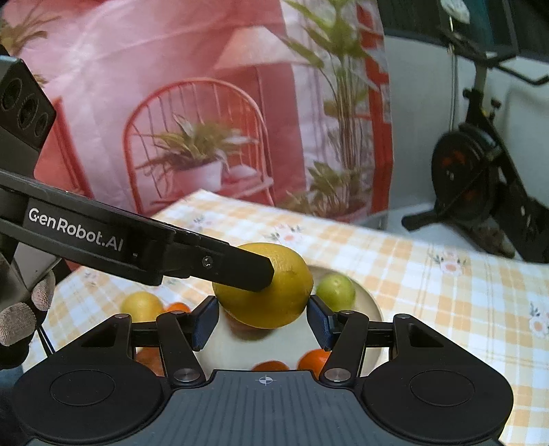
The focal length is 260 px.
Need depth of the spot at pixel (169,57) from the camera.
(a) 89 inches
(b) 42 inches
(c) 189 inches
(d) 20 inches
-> (d)
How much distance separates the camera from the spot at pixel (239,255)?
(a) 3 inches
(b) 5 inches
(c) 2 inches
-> (b)
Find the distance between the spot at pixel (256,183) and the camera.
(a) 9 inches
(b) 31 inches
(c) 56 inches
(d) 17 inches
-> (b)
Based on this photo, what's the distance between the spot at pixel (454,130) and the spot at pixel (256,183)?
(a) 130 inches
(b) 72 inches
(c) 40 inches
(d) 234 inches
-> (c)
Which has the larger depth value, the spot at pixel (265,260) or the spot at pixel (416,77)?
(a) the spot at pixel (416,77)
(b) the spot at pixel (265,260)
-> (a)
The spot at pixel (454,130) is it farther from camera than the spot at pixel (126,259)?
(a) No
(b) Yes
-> (b)
